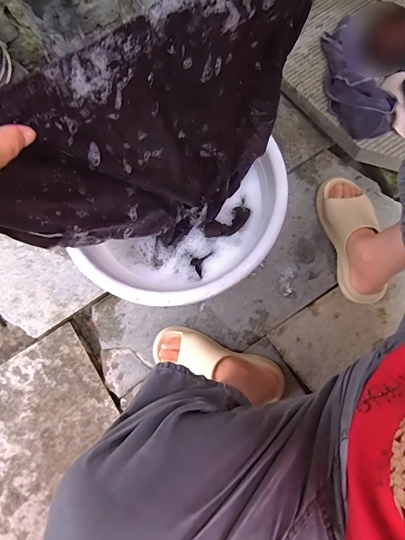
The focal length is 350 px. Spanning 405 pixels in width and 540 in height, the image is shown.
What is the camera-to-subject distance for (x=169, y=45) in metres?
0.277

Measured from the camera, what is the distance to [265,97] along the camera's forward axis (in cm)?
44.0

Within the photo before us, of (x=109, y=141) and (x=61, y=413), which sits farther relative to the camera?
(x=61, y=413)

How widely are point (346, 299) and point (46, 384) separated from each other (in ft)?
1.981

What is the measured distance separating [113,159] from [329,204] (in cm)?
45.2

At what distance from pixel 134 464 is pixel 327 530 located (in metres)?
0.206

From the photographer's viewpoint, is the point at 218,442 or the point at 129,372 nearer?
the point at 218,442

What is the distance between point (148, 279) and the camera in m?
0.623

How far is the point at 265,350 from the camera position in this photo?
0.690 meters

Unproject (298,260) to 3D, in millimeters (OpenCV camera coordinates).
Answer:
(197, -22, 702)

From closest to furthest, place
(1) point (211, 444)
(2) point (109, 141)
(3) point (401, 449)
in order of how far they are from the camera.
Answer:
1. (3) point (401, 449)
2. (1) point (211, 444)
3. (2) point (109, 141)

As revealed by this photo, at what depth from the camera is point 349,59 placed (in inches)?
24.40

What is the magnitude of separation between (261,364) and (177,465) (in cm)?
39.4

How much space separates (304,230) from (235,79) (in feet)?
1.231

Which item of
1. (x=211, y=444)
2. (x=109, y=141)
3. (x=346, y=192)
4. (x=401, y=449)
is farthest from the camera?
(x=346, y=192)

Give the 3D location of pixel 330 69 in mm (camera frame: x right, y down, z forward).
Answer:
(260, -409, 655)

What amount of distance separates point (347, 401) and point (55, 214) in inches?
14.26

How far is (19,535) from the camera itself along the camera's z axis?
0.670 m

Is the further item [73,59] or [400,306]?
[400,306]

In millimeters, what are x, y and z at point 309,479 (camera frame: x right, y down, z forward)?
(100, 191, 339)

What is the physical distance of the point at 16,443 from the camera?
0.688 metres

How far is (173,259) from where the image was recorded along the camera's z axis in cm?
63.3

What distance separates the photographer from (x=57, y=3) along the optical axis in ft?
1.536
